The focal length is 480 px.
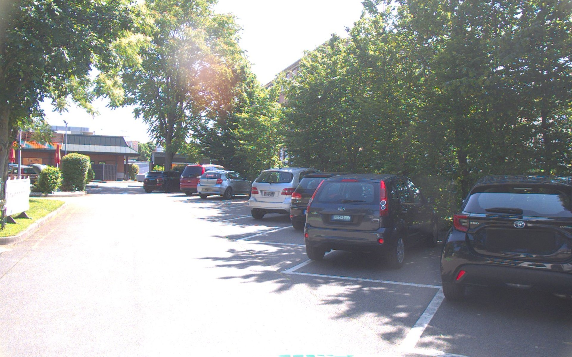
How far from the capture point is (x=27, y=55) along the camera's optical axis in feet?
40.0

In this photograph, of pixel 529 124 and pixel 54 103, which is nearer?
pixel 529 124

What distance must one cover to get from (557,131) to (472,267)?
6.30 meters

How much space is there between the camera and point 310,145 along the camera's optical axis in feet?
62.8

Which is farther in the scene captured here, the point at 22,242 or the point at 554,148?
the point at 22,242

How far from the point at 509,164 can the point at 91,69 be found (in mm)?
11158

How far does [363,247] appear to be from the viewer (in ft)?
24.5

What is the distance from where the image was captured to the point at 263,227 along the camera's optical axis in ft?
43.7

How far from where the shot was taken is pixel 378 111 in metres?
13.7

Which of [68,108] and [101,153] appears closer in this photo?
[68,108]

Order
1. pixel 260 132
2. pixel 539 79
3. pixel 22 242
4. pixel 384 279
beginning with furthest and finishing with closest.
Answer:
1. pixel 260 132
2. pixel 22 242
3. pixel 539 79
4. pixel 384 279

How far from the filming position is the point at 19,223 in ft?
38.7

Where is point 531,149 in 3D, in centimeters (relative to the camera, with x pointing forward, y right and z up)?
(954, 477, 50)

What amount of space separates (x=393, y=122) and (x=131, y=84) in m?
30.3

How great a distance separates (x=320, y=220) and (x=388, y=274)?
4.48ft

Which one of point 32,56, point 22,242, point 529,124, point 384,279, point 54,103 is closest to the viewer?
point 384,279

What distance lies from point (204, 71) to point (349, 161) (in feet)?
70.8

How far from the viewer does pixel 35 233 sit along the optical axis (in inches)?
464

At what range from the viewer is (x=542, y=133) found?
901 centimetres

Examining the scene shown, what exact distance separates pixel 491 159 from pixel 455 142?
0.86 m

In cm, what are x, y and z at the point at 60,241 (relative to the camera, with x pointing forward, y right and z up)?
(1086, -521, -141)

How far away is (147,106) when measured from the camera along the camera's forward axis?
38084 mm

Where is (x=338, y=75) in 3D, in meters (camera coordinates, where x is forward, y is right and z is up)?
(16.73, 1.66, 3.34)
